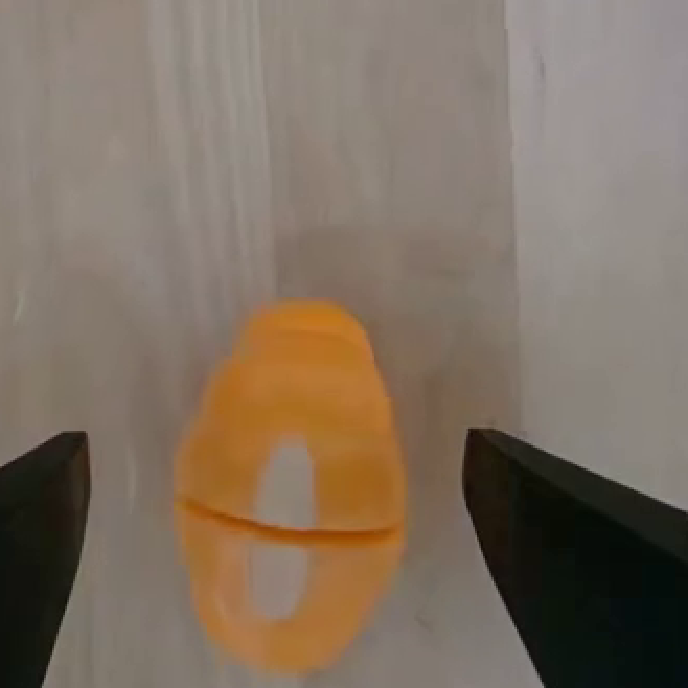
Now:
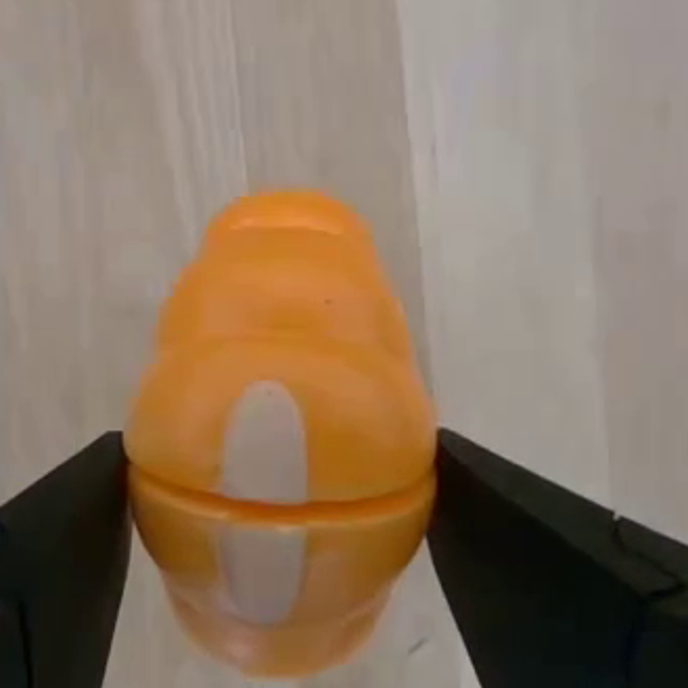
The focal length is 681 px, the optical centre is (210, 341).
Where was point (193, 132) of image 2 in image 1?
[186, 25]
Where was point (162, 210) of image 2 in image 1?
[136, 139]
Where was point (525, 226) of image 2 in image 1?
[678, 184]
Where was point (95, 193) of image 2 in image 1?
[39, 111]
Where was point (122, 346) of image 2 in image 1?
[71, 336]
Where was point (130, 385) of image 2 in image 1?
[81, 394]
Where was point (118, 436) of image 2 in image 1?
on the gripper
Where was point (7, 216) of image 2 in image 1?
out of view
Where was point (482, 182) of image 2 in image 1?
[616, 115]
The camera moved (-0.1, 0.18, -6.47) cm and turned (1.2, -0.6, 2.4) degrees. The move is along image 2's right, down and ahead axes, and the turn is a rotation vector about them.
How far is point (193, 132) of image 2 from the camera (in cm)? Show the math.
Match in image 1: (186, 25)
Lens distortion: small
Without the rotation = (186, 25) rotated by (-1.2, 0.6, -2.4) degrees = (181, 43)
Parallax in y = 43 - 132 = -89 px
Pixels from centre = 43 - 341 = -298 px
Depth = (focal length × move down - pixels from centre × move ahead) / parallax = (681 × 0.18 - (-298) × (-6.47)) / (-89) = (122.58 - 1928.06) / (-89) = -1805.48 / (-89) = 20.3 cm
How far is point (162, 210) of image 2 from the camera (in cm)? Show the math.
Match in image 1: (136, 139)
Lens distortion: small
Without the rotation = (136, 139) rotated by (-1.2, 0.6, -2.4) degrees = (136, 158)
Parallax in y = 158 - 210 = -52 px
Pixels from centre = 158 - 341 = -183 px
Depth = (focal length × move down - pixels from centre × move ahead) / parallax = (681 × 0.18 - (-183) × (-6.47)) / (-52) = (122.58 - 1184.01) / (-52) = -1061.43 / (-52) = 20.4 cm
